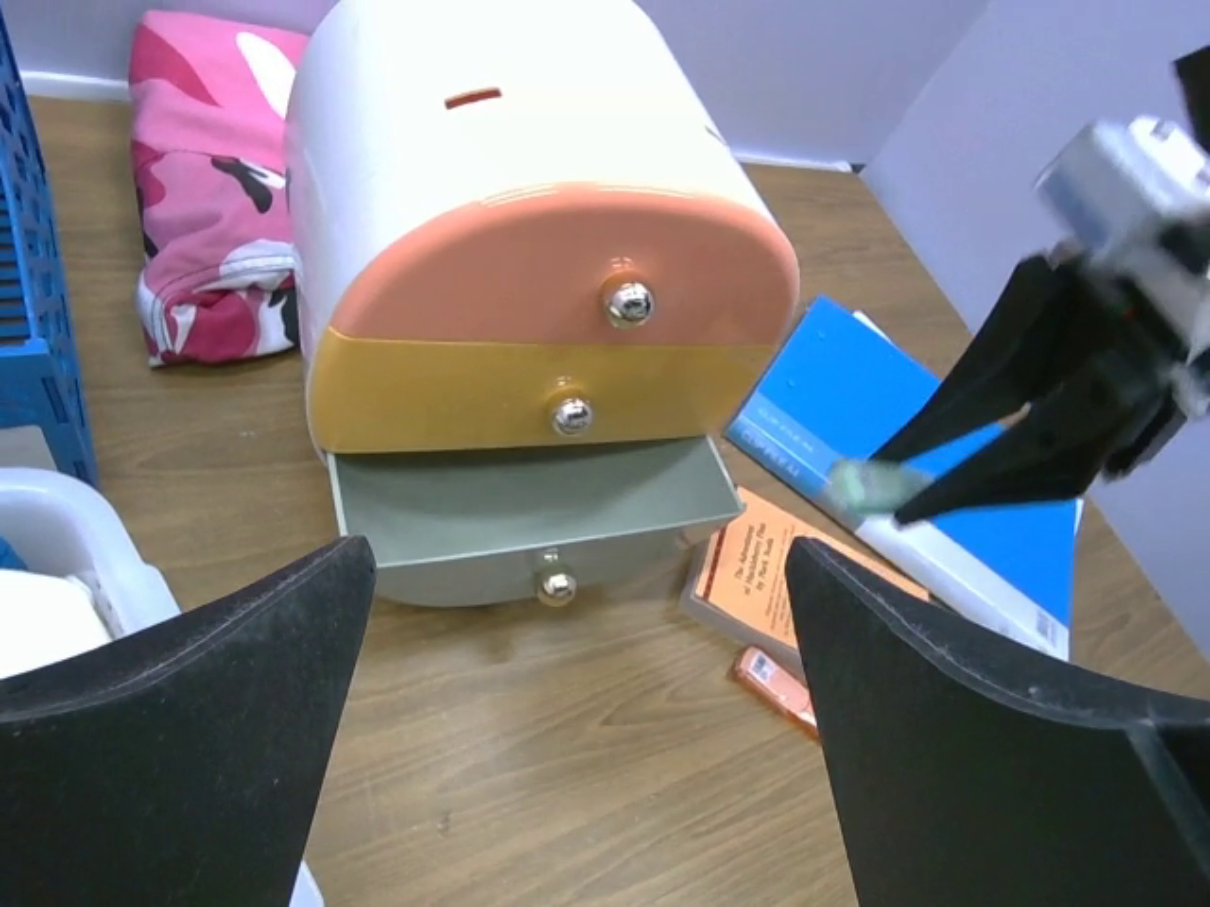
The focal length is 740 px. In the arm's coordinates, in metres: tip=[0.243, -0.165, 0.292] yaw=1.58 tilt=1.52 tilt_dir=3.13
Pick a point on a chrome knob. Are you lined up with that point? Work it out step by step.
Chrome knob: pixel (628, 303)
Going straight down, the gripper lands at: (388, 818)
Offset right in the picture: about 0.037 m
Offset up in the picture: about 0.154 m
Picture right, in the arm's axes = (cos(yaw), sin(yaw)) = (cos(1.58), sin(1.58)) = (-0.009, 1.000)
Picture up, in the arm's axes = (-sin(yaw), cos(yaw)) = (-1.000, -0.009)
Move = offset right * picture right + offset up * picture up = 0.037 * (-0.009, 1.000) + 0.154 * (-1.000, -0.009) = (-0.154, 0.036) m
Target = tip + move = (0.243, -0.165) + (-0.154, 0.036) = (0.089, -0.129) m
Distance to move = sqrt((-0.154)^2 + 0.036^2) = 0.158 m
Lined up (within 0.02 m)? 0.158 >= 0.02, so no
